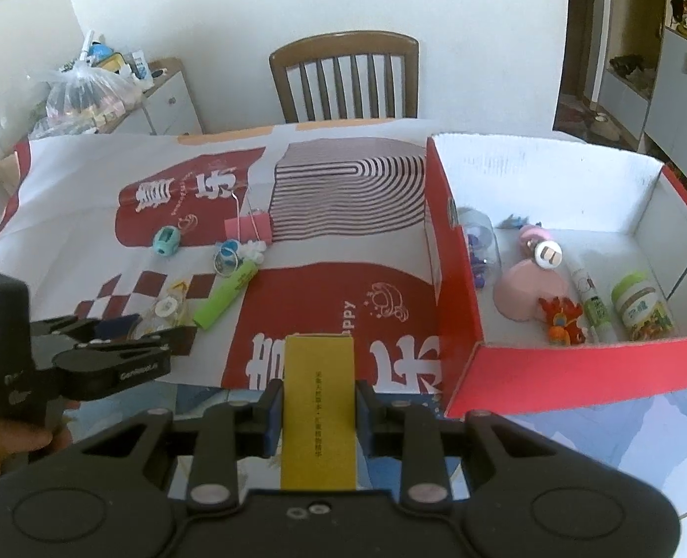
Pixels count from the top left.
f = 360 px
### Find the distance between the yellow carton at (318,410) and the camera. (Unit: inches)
About 4.9 inches

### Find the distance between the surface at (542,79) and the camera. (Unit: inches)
About 39.4 inches

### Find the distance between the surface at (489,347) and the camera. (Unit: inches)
About 6.6 inches

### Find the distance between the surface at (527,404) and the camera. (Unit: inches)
About 8.8 inches

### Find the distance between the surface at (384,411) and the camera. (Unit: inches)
About 3.9 inches

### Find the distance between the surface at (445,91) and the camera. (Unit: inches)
About 42.9 inches

